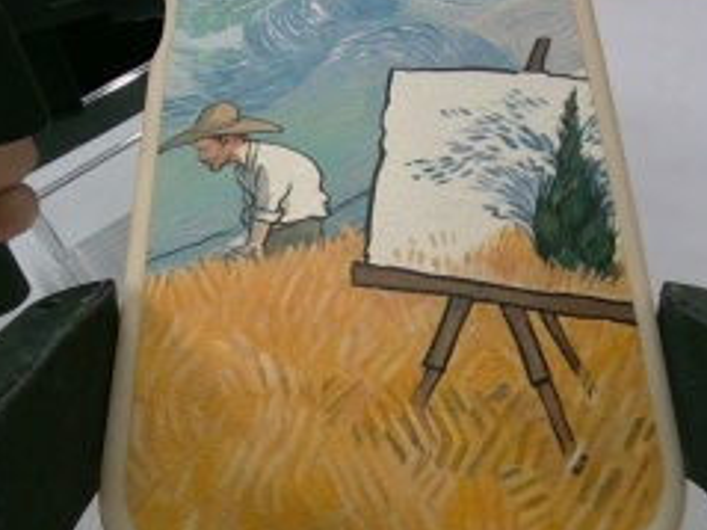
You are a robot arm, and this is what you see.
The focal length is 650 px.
How far off is the spot at pixel (196, 188) from whoever took this picture (cm)? Leave out the unit.
Answer:
9.2
Quick one: depth of the spot at pixel (569, 318) (cm)? Leave out the unit.
Answer:
8.6
The spot at pixel (102, 457) — depth (cm)? Leave out the unit.
Answer:
8.1
Report the depth value at the spot at pixel (495, 84). [cm] Leave out the unit.
Answer:
9.6
